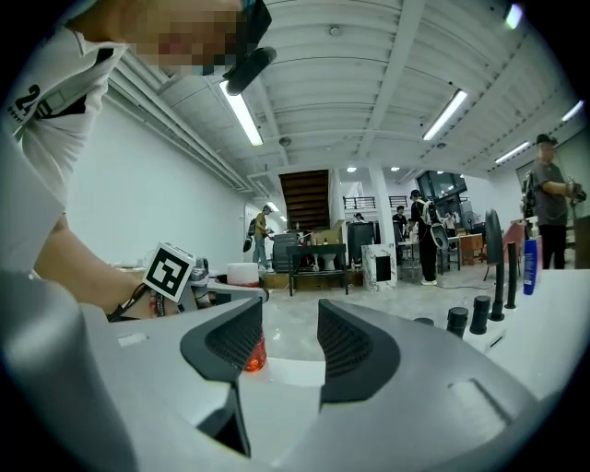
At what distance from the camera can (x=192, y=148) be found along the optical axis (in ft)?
6.310

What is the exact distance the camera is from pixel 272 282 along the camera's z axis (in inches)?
104.64

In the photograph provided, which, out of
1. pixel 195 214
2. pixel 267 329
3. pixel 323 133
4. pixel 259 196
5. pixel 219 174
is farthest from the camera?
pixel 259 196

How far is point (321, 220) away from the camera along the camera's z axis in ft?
14.462

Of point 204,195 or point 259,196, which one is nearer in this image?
point 204,195

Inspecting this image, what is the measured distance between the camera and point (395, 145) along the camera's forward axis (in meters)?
2.345

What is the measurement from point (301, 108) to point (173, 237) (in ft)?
9.031

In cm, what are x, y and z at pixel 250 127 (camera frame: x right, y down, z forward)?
(-60.8, -148.2, 164.5)

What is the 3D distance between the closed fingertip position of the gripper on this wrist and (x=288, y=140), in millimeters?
2394

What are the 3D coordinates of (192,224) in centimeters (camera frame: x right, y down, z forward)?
(-178.6, -15.5, 215.0)

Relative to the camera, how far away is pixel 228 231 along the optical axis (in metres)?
3.213

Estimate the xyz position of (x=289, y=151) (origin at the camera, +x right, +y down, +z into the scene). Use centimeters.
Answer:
(-8.1, -173.7, 273.2)

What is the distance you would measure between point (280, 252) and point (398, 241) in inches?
103.43

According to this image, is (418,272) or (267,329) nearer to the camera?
(267,329)

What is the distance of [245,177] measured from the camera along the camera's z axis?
135.95 inches

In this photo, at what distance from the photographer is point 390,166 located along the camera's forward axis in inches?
110.04

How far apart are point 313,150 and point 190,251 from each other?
10.118ft

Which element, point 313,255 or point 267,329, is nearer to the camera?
point 267,329

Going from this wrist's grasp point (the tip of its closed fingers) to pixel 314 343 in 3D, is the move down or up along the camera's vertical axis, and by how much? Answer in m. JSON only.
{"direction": "down", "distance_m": 0.856}

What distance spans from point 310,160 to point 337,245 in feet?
6.920

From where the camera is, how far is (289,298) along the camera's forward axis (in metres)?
2.104

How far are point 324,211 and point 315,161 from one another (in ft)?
5.310

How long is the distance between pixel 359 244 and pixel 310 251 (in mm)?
1235

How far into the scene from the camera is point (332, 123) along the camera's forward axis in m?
1.976

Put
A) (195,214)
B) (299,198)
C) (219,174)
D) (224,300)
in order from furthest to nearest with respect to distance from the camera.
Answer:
(299,198)
(219,174)
(195,214)
(224,300)

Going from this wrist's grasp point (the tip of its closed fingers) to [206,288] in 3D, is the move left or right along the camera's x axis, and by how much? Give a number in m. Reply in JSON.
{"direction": "left", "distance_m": 0.126}

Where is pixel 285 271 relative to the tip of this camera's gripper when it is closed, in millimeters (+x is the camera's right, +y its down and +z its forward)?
(-164, 724, 2678)
